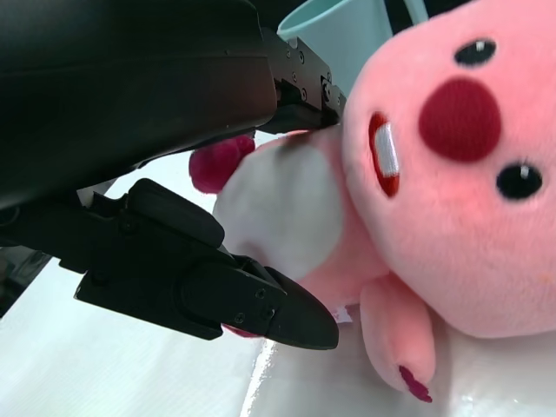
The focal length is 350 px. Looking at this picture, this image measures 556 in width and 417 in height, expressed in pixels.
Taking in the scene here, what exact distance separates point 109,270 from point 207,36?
0.189 ft

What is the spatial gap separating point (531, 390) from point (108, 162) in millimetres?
153

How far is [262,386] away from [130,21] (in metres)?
0.166

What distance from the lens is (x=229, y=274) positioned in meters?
0.093

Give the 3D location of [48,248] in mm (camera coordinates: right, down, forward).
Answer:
(-51, 9, 74)

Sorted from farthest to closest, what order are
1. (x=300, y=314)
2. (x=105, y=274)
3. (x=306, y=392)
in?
(x=306, y=392), (x=300, y=314), (x=105, y=274)

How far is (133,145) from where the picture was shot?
0.065 m

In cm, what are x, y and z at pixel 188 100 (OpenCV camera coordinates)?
(-1.9, -2.2, 7.1)

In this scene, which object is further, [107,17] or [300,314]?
[300,314]

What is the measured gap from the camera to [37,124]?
5.5cm

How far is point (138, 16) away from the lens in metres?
0.063

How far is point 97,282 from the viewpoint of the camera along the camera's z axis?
80 mm

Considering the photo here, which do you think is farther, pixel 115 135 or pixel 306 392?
pixel 306 392

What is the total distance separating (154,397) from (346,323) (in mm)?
122

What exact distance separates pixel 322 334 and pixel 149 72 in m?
0.090

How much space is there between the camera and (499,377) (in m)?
0.129

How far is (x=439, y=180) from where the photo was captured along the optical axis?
0.308 ft

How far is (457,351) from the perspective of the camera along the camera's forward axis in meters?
0.142

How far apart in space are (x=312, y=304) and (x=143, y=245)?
0.180 feet

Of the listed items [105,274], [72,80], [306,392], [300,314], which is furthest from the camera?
[306,392]

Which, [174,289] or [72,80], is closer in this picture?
[72,80]

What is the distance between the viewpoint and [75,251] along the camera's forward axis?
0.077 metres

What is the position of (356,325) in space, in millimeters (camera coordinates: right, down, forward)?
(37, 59, 174)
